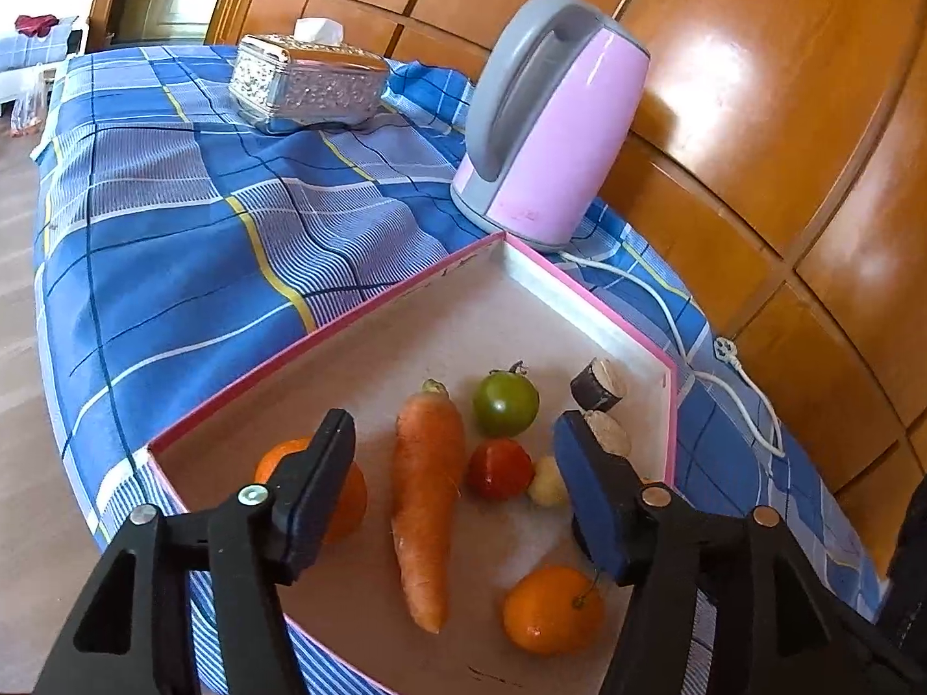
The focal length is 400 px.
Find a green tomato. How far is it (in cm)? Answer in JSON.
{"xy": [505, 398], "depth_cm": 18.9}
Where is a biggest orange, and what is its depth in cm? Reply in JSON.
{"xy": [346, 518], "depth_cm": 11.9}
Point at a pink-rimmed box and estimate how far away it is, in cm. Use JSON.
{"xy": [494, 305], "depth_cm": 29.5}
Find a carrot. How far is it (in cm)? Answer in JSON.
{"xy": [429, 425], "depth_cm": 15.7}
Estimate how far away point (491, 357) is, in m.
0.249
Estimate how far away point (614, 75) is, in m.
0.293
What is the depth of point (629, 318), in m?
0.371
